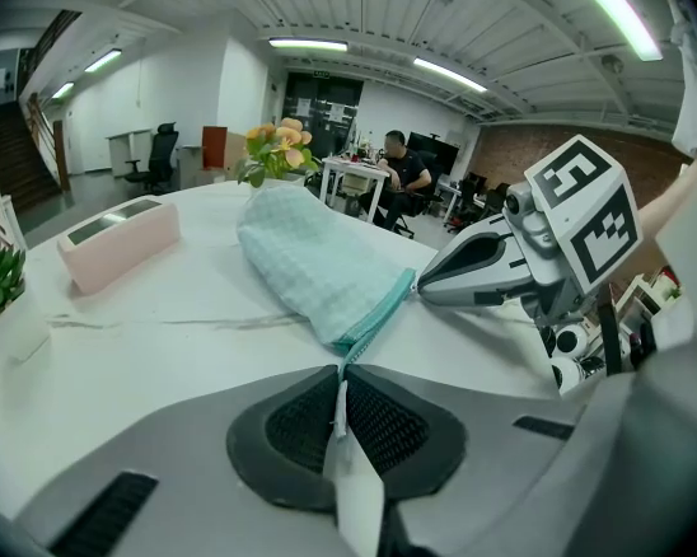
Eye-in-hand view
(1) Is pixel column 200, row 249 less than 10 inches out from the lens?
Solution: Yes
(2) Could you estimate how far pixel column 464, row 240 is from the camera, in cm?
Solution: The z-distance from the camera to pixel column 464, row 240 is 17.7 centimetres.
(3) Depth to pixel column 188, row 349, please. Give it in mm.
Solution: Looking through the camera, pixel column 188, row 349 is about 102 millimetres away.
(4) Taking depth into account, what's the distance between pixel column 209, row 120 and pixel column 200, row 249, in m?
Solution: Between pixel column 209, row 120 and pixel column 200, row 249, the distance is 3.267 metres.
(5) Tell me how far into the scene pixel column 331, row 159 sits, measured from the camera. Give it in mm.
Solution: From where the picture was taken, pixel column 331, row 159 is about 1579 millimetres away.
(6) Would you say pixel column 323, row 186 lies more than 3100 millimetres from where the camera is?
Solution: No
